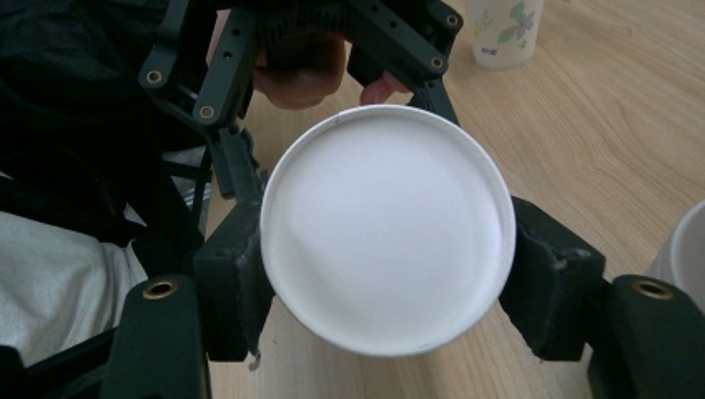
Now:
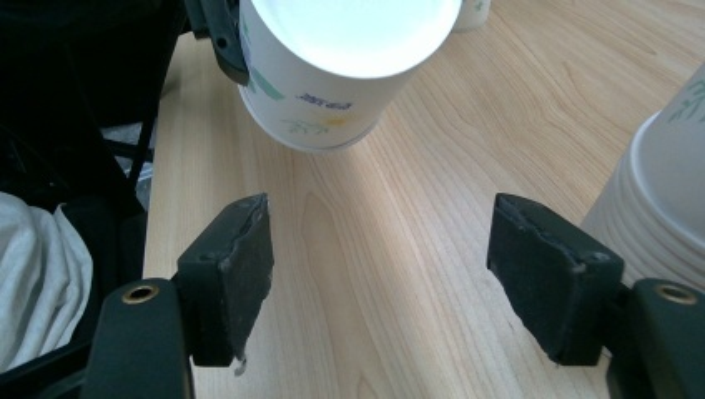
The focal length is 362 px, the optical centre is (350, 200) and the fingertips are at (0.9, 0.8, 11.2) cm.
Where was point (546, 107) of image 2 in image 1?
[596, 152]
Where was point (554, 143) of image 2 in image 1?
[604, 194]
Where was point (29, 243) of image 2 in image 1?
[101, 283]
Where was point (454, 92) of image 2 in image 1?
[496, 135]
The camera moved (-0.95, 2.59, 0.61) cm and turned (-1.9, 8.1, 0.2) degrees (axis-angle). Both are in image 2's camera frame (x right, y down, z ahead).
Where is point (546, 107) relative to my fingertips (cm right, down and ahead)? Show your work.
Same point in image 1: (596, 152)
Lens distortion: small
Corrected for the turn = (596, 152) rotated by (1.9, -8.1, -0.2) degrees = (528, 143)
Shift in y = 143 - 107 = 36 px
Pixels from centre = 143 - 200 = -57 px
Depth = (focal length * move down - pixels from centre * move ahead) / shift = (362 * 2.59 - (-57) * 0.61) / 36 = (937.58 - (-34.77)) / 36 = 972.35 / 36 = 27.0 cm
Right of the camera = (x - centre x) * depth / focal length = (546 - 350) * 27.0 / 362 = 14.6 cm
Down from the camera = (y - centre y) * depth / focal length = (107 - 200) * 27.0 / 362 = -6.9 cm
Offset = (right, down, depth) - fingertips = (14.6, -6.9, 27.0) - (0.9, 0.8, 11.2) = (13.7, -7.7, 15.8) cm
Between the fingers? no
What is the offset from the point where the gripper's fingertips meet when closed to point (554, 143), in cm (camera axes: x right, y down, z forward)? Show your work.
Same point in image 1: (604, 194)
Lens distortion: small
Corrected for the turn = (604, 194) rotated by (1.9, -8.1, -0.2) degrees = (534, 182)
Shift in y = 182 - 143 = 39 px
Pixels from centre = 182 - 200 = -18 px
Depth = (focal length * move down - pixels from centre * move ahead) / shift = (362 * 2.59 - (-18) * 0.61) / 39 = (937.58 - (-10.98)) / 39 = 948.56 / 39 = 24.3 cm
Right of the camera = (x - centre x) * depth / focal length = (554 - 350) * 24.3 / 362 = 13.7 cm
Down from the camera = (y - centre y) * depth / focal length = (143 - 200) * 24.3 / 362 = -3.8 cm
Offset = (right, down, depth) - fingertips = (13.7, -3.8, 24.3) - (0.9, 0.8, 11.2) = (12.8, -4.6, 13.1) cm
Between the fingers? no
